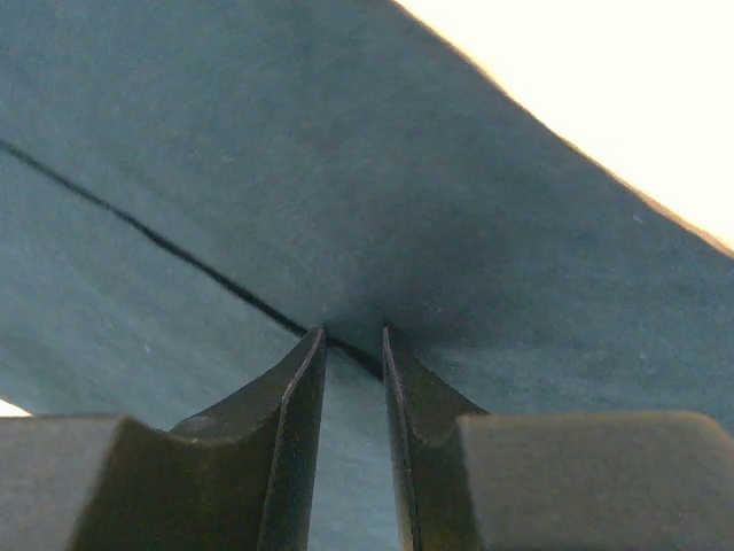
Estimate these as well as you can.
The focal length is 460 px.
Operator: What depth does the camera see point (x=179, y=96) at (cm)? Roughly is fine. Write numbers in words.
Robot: Thirteen centimetres
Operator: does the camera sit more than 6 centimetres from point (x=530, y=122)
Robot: Yes
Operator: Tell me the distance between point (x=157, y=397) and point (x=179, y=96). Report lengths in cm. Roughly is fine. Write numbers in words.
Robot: Thirteen centimetres
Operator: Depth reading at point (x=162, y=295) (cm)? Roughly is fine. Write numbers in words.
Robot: Seventeen centimetres
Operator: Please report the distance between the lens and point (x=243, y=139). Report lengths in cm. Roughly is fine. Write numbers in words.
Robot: Thirteen centimetres
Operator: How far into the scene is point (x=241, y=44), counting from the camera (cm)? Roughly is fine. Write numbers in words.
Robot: Eleven centimetres
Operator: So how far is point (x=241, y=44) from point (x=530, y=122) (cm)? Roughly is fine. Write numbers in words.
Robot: Seven centimetres
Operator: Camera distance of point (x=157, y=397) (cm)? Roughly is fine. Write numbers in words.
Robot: Twenty centimetres
